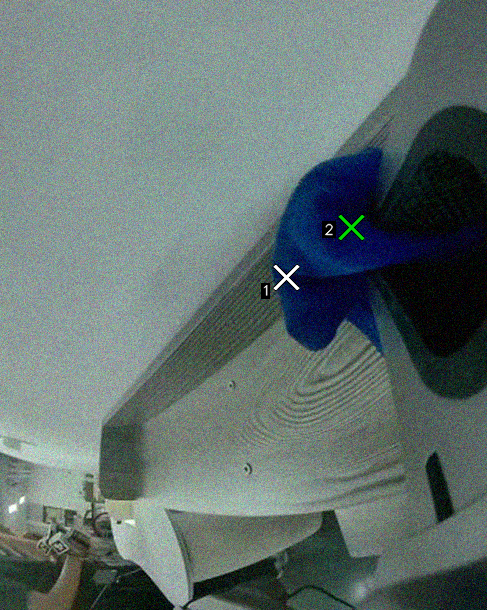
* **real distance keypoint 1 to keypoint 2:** 1.6 inches.
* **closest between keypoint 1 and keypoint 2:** Keypoint 2.
